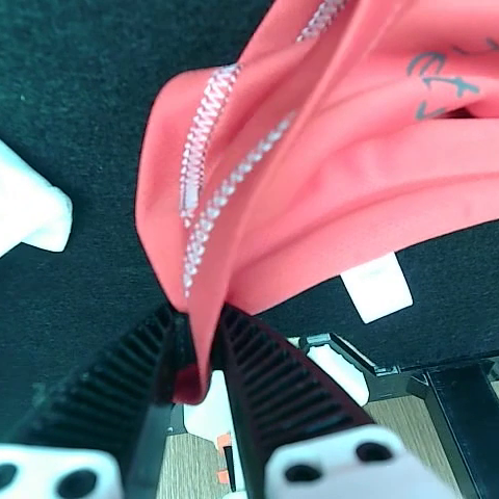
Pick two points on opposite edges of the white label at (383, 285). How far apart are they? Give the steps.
True span ≈ 2.6 cm
Opposite edges: (352, 299), (404, 277)
Span in pixels = √((404 - 352)² + (299 - 277)²) = 56 px
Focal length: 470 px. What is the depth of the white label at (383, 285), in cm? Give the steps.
Depth = focal length · true span / span in pixels = 470 · 2.6 / 56 = 21.8 cm
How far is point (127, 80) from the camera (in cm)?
14.4
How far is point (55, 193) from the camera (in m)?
0.165
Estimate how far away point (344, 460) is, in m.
0.076
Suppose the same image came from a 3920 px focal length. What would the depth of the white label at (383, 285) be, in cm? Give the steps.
Depth = focal length · true span / span in pixels = 3920 · 2.6 / 56 = 182.0 cm
